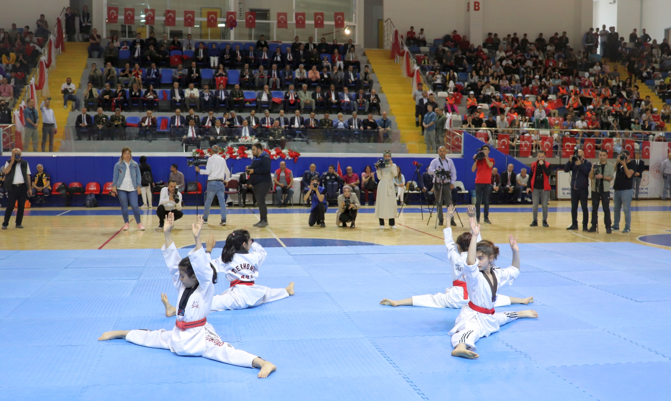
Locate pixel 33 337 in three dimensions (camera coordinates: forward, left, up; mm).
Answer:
(5004, 2749, -1250)

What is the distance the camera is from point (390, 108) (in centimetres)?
2555

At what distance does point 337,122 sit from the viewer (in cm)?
2144

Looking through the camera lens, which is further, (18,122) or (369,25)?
(369,25)

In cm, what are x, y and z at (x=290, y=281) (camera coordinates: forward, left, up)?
(748, 62, -111)

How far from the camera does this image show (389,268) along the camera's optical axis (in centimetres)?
839

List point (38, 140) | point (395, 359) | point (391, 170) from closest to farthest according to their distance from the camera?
point (395, 359), point (391, 170), point (38, 140)

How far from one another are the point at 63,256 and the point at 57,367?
205 inches

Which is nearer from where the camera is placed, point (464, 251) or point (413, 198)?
point (464, 251)

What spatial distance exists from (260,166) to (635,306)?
8719 mm

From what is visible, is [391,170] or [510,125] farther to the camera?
[510,125]

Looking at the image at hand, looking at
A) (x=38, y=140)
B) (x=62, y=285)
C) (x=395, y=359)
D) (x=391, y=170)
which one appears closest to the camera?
(x=395, y=359)

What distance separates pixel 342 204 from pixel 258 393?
366 inches

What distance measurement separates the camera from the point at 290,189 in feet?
60.5

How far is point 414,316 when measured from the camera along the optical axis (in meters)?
5.86

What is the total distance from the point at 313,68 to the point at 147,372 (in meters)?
22.1

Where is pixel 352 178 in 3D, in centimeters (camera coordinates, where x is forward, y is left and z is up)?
(1838, -55, 75)

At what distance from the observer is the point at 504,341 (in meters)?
5.05

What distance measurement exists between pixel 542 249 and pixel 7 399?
8.72 meters

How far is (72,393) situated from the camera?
3826mm

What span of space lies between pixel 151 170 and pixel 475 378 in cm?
1597

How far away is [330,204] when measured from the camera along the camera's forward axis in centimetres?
1859

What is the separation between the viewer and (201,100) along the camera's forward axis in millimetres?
21875
